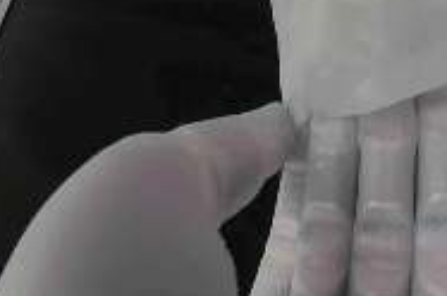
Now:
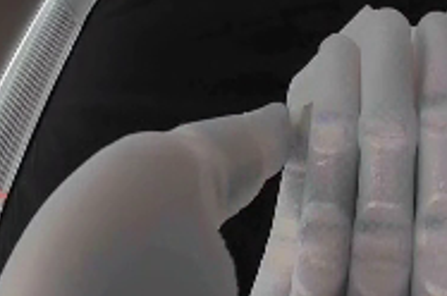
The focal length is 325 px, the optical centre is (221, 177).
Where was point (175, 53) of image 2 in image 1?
out of view
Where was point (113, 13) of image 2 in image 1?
out of view
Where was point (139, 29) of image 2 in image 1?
out of view
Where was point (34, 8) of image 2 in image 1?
out of view
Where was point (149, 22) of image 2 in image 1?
out of view
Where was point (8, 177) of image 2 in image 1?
out of view
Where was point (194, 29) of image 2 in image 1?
out of view
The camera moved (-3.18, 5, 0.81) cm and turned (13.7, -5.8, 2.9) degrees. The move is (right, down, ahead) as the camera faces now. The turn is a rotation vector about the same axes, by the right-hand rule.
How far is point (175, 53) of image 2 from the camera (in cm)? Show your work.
In image 1: out of view, so can't triangulate
Depth ≈ 100.5 cm
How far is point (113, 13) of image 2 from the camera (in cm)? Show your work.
In image 1: out of view, so can't triangulate
Depth ≈ 130.3 cm
